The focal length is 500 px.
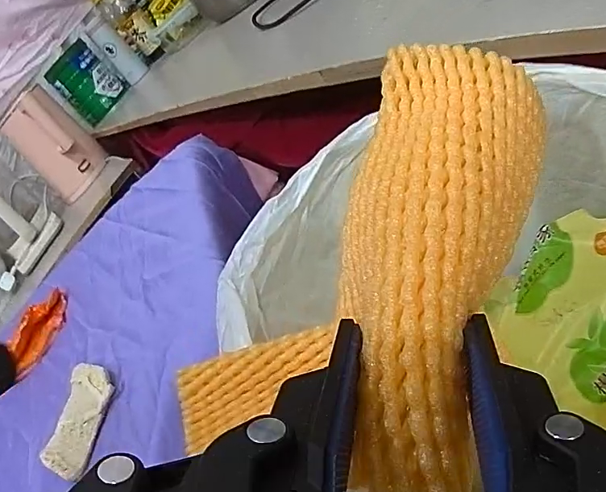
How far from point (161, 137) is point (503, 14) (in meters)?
0.716

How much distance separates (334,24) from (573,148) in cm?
29.1

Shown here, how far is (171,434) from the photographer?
28.7cm

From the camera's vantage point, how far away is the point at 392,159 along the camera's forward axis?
5.23 inches

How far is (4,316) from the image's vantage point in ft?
2.807

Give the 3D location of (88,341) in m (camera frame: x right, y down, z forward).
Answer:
(-0.208, 0.091, 0.441)

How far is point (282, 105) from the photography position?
64.9cm

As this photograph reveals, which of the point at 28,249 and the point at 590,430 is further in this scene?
the point at 28,249

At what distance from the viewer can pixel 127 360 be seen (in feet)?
1.221

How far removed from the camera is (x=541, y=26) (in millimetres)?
238

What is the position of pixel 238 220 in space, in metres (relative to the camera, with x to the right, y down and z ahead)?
(-0.063, -0.024, 0.480)

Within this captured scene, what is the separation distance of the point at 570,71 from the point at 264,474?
0.236 metres

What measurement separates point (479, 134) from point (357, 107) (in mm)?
439

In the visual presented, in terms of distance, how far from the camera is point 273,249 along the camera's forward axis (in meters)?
0.281

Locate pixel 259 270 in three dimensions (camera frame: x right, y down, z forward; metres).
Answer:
(-0.024, 0.014, 0.273)

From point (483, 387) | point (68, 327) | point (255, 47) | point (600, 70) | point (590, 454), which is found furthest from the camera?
point (255, 47)

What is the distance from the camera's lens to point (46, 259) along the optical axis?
2.863 feet

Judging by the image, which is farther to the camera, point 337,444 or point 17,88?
point 17,88

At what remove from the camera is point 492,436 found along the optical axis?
7.5cm

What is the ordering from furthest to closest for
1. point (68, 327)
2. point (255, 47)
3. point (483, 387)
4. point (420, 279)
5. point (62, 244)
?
point (62, 244) → point (255, 47) → point (68, 327) → point (420, 279) → point (483, 387)

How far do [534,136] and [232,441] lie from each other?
0.114 metres

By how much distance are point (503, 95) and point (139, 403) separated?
305 mm

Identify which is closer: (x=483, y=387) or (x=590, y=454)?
(x=590, y=454)
